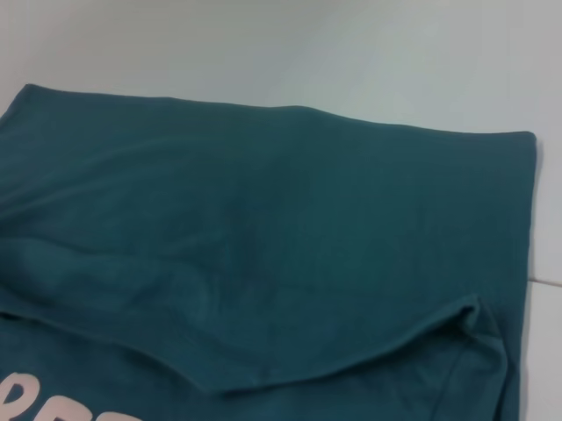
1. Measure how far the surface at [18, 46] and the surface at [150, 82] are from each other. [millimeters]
244
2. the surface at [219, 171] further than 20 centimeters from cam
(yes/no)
yes
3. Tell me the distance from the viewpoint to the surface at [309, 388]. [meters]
0.306
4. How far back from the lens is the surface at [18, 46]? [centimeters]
69.5
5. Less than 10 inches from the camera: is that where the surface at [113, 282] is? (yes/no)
no
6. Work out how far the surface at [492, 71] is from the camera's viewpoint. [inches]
19.9
